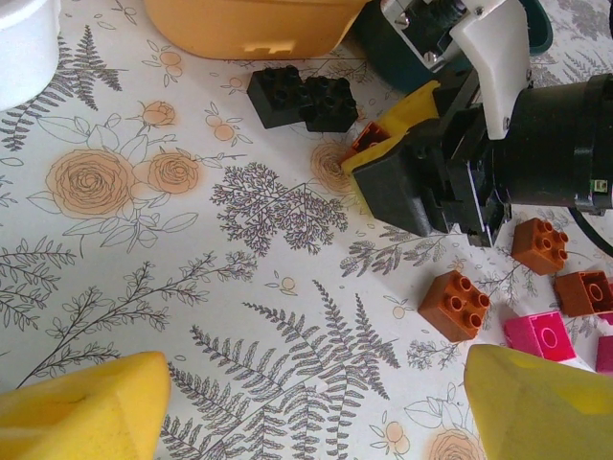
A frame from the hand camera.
A grasp on the orange-brown lego seen at (454, 306) requires a jaw opening of about 0.038 meters.
